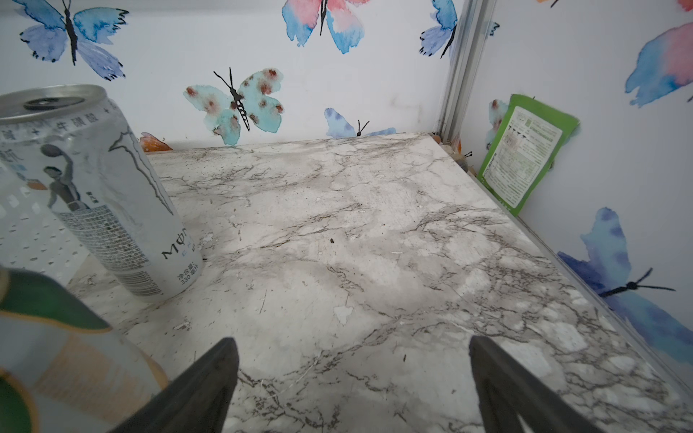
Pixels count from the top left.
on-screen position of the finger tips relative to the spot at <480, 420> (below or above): above
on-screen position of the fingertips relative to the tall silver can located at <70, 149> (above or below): below
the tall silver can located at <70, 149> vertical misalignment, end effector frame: 0.060 metres up
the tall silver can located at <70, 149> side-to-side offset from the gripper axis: 0.145 metres to the left
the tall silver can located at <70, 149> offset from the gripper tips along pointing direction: 0.063 metres
